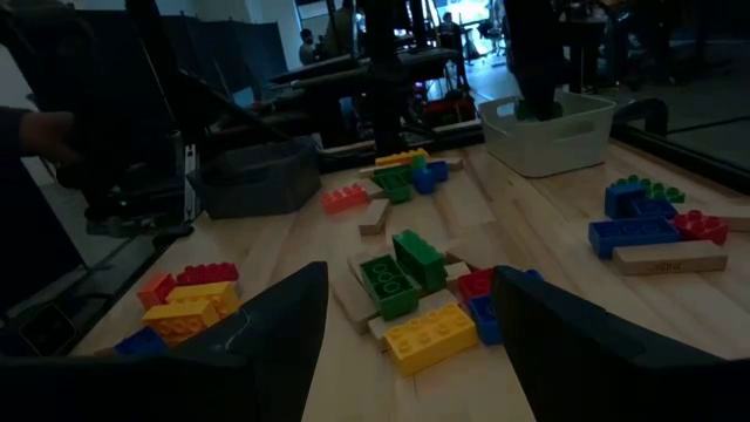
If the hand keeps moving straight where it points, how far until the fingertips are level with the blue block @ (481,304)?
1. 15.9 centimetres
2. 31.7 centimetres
1.
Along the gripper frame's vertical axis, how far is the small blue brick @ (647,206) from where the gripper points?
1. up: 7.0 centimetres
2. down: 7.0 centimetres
2.
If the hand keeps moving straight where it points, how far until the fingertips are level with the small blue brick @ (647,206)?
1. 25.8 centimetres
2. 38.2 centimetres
1.
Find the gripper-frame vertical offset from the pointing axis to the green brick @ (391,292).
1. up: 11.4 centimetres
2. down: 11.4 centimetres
2.
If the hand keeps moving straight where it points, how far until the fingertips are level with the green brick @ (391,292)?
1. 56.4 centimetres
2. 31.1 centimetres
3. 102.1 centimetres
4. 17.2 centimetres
4.
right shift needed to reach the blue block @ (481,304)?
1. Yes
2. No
1.
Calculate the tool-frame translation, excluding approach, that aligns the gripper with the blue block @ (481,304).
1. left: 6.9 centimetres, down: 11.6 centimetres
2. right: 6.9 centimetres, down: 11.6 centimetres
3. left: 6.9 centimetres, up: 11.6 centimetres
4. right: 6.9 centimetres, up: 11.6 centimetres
2.
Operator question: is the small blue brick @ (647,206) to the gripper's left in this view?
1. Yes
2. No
2.
